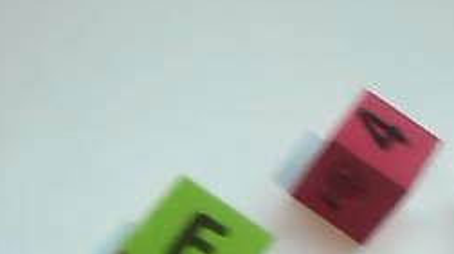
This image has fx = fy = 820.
the pink block at <372, 161> how wide Answer: about 0.046 m
how big is the pink block at <372, 161> lengthwise Answer: about 0.069 m
Where along the depth axis is the pink block at <372, 161>, counting from the camera? Answer: about 0.408 m
